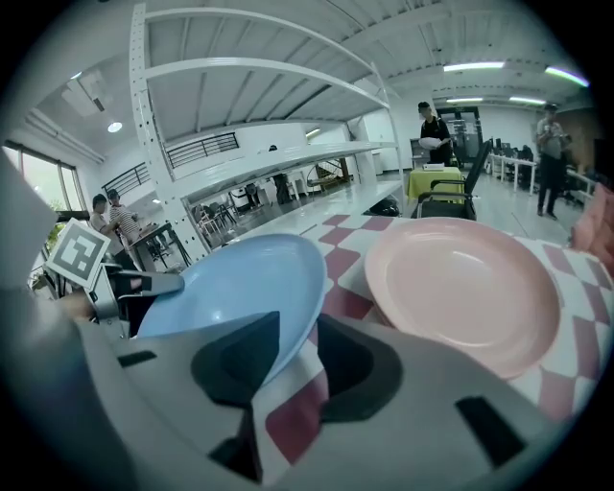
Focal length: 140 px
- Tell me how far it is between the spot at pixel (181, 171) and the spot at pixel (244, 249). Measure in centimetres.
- 658.8 cm
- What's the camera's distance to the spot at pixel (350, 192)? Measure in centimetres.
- 138.1 cm
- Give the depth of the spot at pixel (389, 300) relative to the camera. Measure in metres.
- 0.128 m
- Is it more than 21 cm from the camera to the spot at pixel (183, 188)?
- Yes
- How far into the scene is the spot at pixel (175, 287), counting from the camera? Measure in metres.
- 0.169 m
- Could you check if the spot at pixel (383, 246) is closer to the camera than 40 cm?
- Yes
